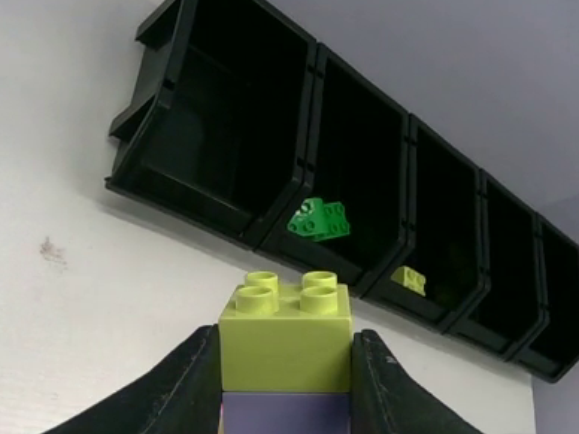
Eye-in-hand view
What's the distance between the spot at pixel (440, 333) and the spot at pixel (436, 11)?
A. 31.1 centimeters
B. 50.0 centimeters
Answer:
A
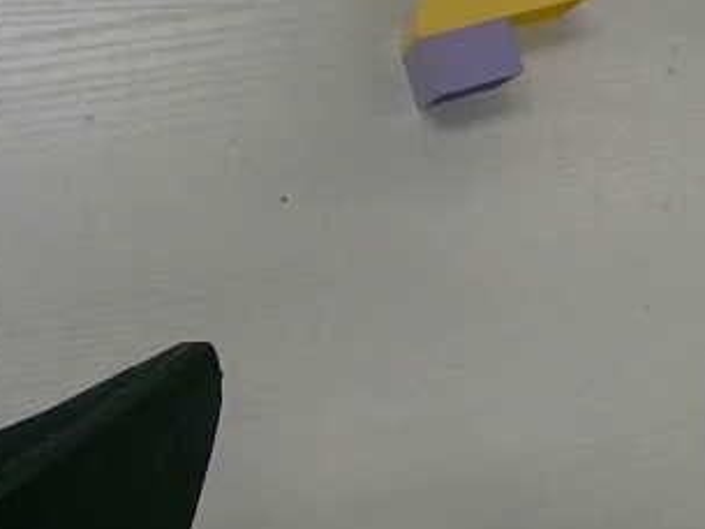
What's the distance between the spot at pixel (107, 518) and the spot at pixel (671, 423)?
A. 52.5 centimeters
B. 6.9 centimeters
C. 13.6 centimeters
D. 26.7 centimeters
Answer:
D
